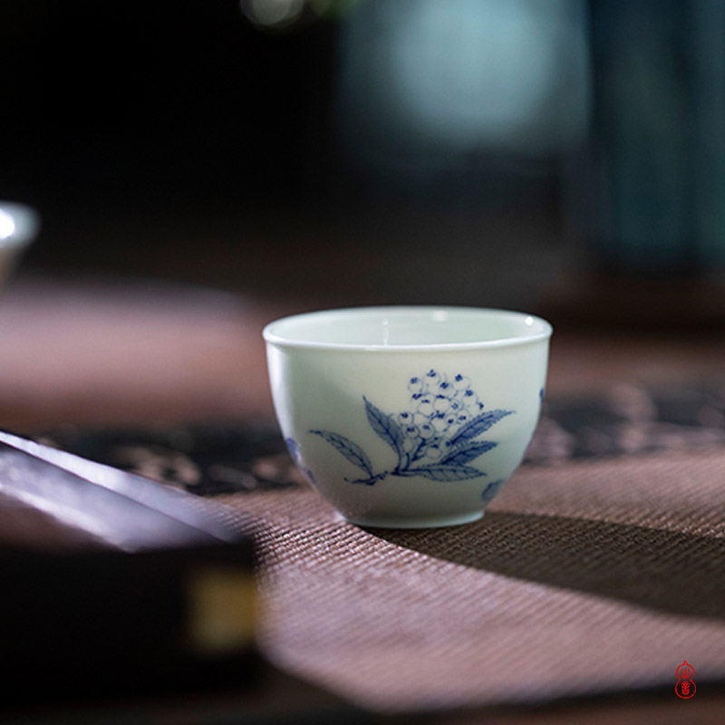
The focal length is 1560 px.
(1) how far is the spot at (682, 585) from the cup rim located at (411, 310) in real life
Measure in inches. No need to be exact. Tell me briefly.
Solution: Roughly 4 in.
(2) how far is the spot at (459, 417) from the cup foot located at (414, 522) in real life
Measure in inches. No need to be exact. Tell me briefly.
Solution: Roughly 1 in.
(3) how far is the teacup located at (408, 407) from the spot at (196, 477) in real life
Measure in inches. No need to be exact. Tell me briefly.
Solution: Roughly 3 in.
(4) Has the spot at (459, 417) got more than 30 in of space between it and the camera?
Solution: nope
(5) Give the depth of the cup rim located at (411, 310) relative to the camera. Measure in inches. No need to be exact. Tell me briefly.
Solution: Its depth is about 16 in.
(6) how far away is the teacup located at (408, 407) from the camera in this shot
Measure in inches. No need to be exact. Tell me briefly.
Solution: 14 in from the camera.
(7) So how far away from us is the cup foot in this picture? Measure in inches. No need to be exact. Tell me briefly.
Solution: Its depth is about 14 in.
